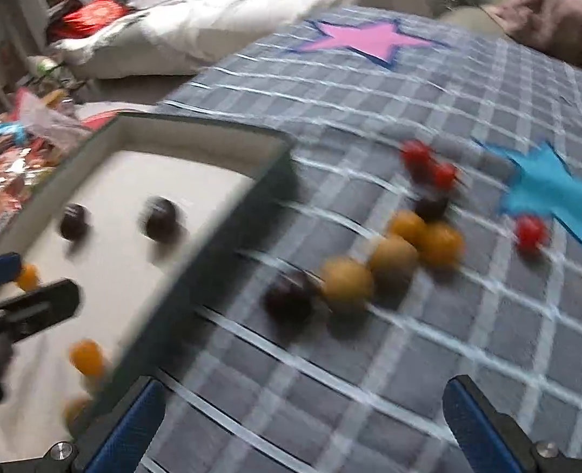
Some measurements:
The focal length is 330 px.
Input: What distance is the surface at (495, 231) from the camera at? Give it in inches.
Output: The camera is 7 inches from the surface at (495, 231).
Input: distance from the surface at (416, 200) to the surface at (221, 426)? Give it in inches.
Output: Around 6 inches.
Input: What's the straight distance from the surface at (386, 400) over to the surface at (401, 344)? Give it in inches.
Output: It's about 1 inch.
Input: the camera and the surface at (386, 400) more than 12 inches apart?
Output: Nope
